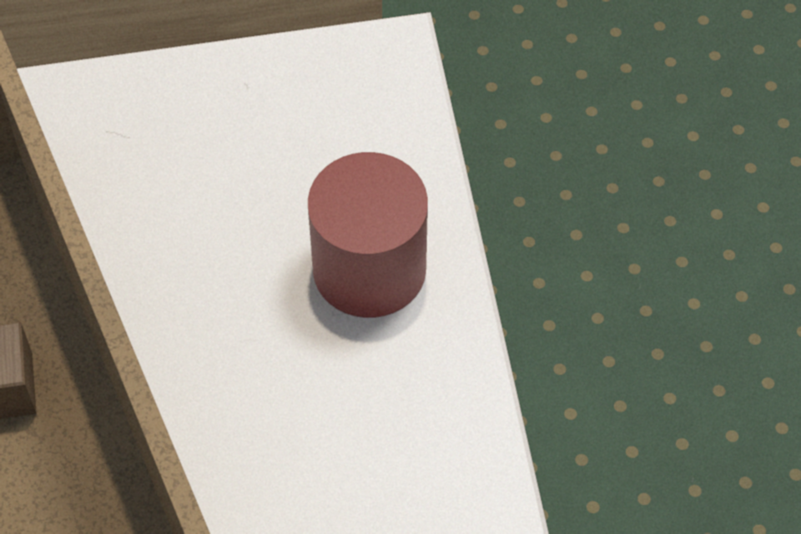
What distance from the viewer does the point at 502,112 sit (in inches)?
68.94

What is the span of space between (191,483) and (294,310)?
82mm

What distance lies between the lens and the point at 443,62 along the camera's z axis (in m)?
1.781

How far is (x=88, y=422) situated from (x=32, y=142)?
108 millimetres

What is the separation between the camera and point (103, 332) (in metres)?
0.636

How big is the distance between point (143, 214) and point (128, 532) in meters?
0.138

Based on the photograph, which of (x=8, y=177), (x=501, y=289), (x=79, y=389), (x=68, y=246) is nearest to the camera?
(x=68, y=246)

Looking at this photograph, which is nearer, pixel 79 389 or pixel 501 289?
pixel 79 389

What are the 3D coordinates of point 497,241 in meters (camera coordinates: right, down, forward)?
(0.088, -0.023, 1.679)

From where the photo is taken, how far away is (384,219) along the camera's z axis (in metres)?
0.689

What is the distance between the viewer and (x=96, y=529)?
2.218ft

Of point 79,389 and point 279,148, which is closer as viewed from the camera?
point 79,389

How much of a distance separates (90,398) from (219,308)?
0.062 meters

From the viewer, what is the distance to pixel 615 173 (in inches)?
67.56

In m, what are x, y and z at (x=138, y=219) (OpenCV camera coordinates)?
(-0.105, -0.019, 0.747)

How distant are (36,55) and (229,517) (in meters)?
0.496

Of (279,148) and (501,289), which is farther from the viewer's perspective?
(501,289)

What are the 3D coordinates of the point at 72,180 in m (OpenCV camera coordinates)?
(-0.134, -0.035, 0.756)

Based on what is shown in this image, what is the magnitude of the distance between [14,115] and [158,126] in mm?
98

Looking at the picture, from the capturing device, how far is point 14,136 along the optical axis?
2.434 ft

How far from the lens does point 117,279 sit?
733 millimetres

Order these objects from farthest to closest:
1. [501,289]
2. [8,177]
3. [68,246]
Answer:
1. [501,289]
2. [8,177]
3. [68,246]

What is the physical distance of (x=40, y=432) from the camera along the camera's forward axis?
2.283ft
